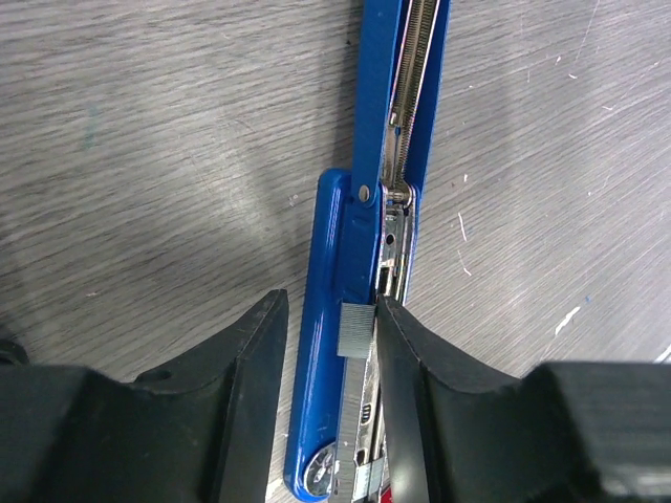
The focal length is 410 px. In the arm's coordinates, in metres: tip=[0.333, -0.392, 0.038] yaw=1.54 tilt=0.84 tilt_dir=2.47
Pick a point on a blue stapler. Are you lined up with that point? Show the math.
Blue stapler: pixel (364, 231)
Spot straight below the gripper: (318, 294)
Offset right in the image: about 0.010 m
Offset up in the image: about 0.025 m
Image right, in the arm's axes = (cos(yaw), sin(yaw)) = (cos(1.54), sin(1.54)) = (0.031, 1.000)
Image up, in the arm's axes = (-sin(yaw), cos(yaw)) = (-1.000, 0.031)
Move = offset right * image right + offset up * image up = 0.010 * (0.031, 1.000) + 0.025 * (-1.000, 0.031) = (-0.025, 0.011) m
Goal = tip + move = (0.333, -0.392) + (-0.025, 0.011) = (0.308, -0.381) m
Length of the move = sqrt((-0.025)^2 + 0.011^2) = 0.027 m
Lined up (within 0.02 m)? 0.027 >= 0.02, so no
